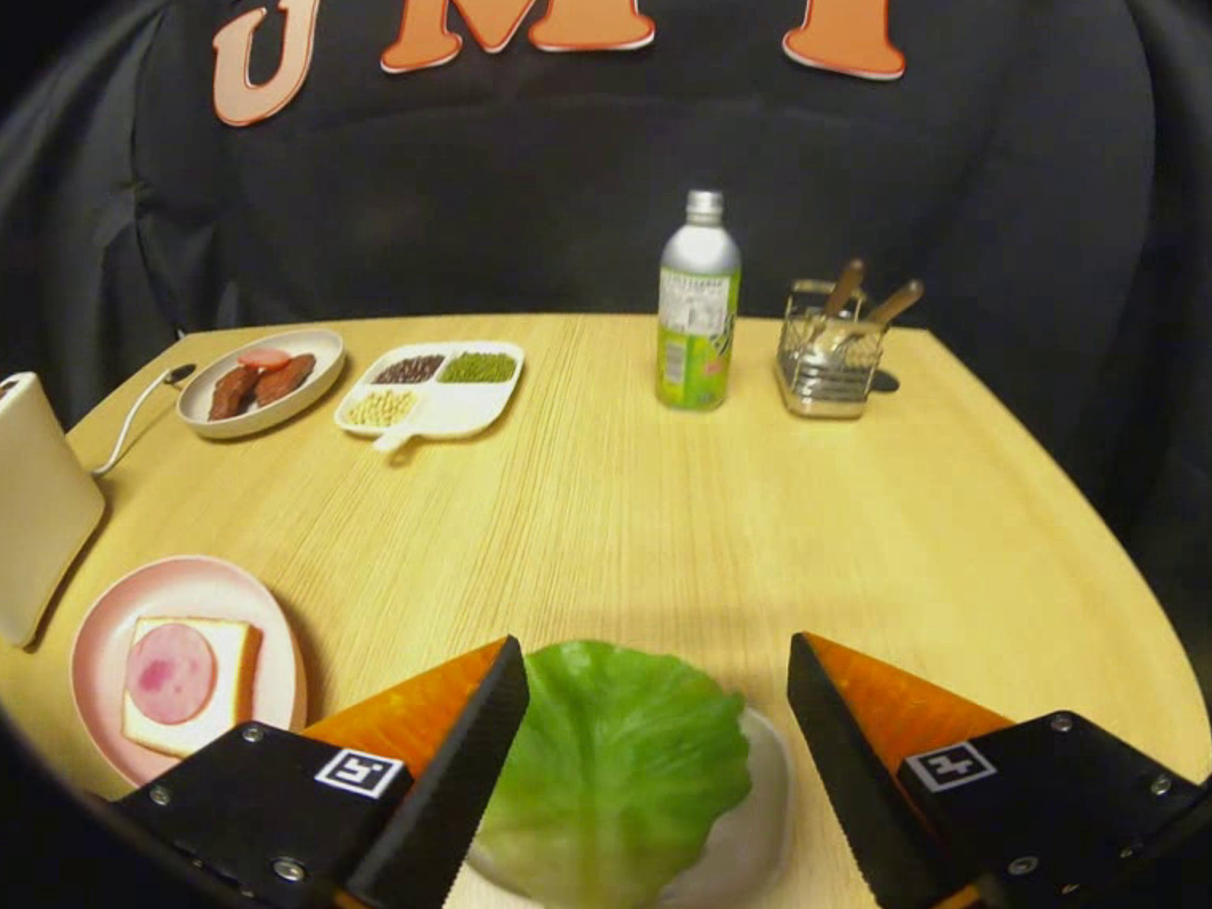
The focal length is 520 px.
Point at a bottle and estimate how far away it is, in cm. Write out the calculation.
Position in the image: (697, 303)
Endpoints: (657, 299), (737, 303)
Span in pixels = √((737 − 657)² + (303 − 299)²) = 80 px
True span ≈ 6.0 cm
Depth = focal length × true span ÷ span in pixels = 520 × 6.0 ÷ 80 = 39.0 cm
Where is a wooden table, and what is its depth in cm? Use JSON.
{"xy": [614, 507], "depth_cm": 33.6}
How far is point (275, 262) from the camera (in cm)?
66.6
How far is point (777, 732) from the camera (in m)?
0.183
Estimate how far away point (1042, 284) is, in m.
0.614
